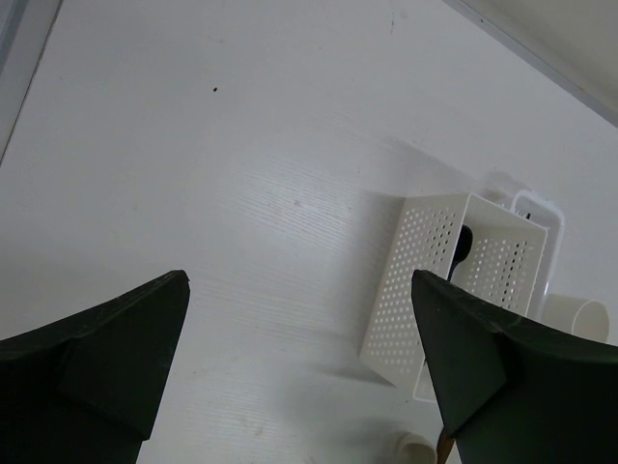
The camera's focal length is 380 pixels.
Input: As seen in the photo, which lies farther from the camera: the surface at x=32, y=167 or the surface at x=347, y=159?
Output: the surface at x=347, y=159
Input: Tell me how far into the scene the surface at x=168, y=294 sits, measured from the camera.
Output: 5.2in
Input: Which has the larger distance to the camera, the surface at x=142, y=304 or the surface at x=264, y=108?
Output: the surface at x=264, y=108
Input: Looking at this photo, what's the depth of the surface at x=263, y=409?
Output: 15.4in
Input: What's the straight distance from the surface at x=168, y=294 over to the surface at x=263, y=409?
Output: 12.0in
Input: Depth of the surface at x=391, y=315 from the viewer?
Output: 15.9in
